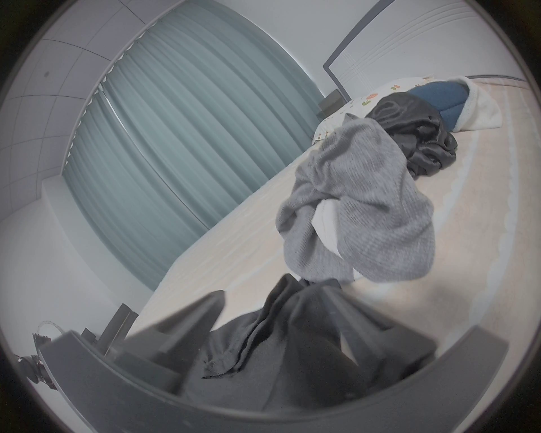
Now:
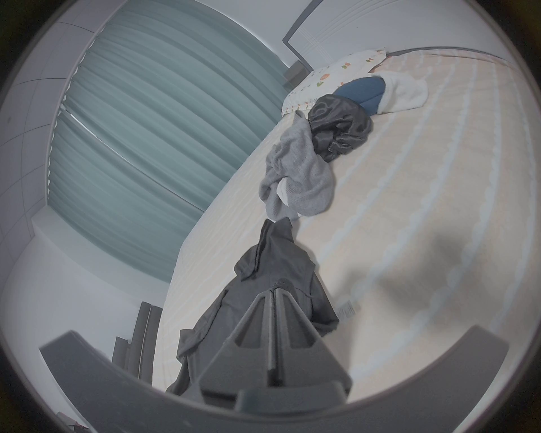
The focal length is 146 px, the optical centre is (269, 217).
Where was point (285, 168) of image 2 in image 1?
[337, 178]
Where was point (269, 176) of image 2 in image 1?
[299, 194]
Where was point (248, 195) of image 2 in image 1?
[260, 221]
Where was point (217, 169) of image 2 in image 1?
[233, 189]
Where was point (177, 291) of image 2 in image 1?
[149, 313]
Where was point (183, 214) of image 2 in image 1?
[186, 227]
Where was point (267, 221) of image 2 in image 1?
[287, 278]
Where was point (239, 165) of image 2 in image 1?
[256, 188]
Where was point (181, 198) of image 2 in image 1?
[188, 210]
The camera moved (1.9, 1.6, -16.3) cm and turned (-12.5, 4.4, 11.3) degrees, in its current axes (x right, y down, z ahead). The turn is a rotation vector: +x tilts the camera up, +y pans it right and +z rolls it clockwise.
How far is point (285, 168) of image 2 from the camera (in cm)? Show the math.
Match in image 1: (337, 178)
Lens distortion: small
Without the rotation = (337, 178) rotated by (12.5, -4.4, -11.3) degrees = (317, 130)
Disparity in y = 130 − 168 = -38 px
Pixels from centre = 130 − 217 = -87 px
Depth = (focal length × move down − pixels from centre × move ahead) / disparity = (146 × 1.6 − (-87) × (-16.3)) / (-38) = (233.6 − 1418.1) / (-38) = -1184.5 / (-38) = 31.2 cm
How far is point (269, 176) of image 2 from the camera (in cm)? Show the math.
Match in image 1: (299, 194)
Lens distortion: small
Without the rotation = (299, 194) rotated by (12.5, -4.4, -11.3) degrees = (280, 156)
Disparity in y = 156 − 176 = -20 px
Pixels from centre = 156 − 217 = -61 px
Depth = (focal length × move down − pixels from centre × move ahead) / disparity = (146 × 1.6 − (-61) × (-16.3)) / (-20) = (233.6 − 994.3) / (-20) = -760.7 / (-20) = 38.0 cm
